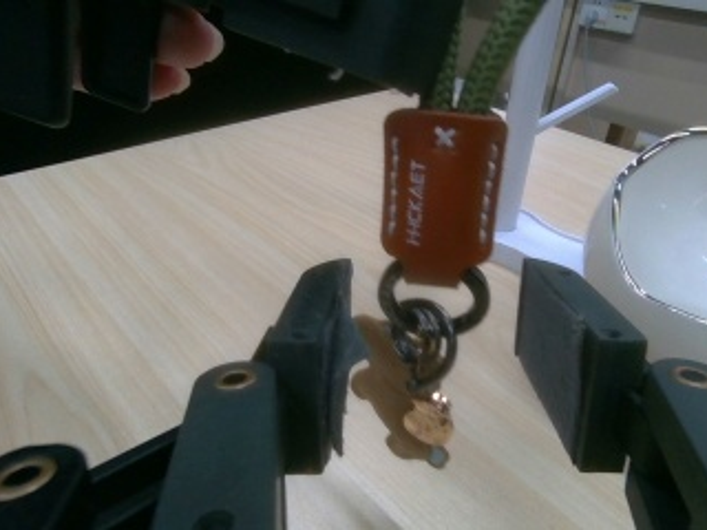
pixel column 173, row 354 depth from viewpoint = 24.7 centimeters
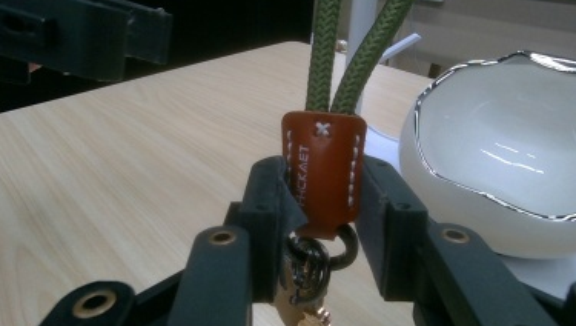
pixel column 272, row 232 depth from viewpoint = 6.9 centimeters
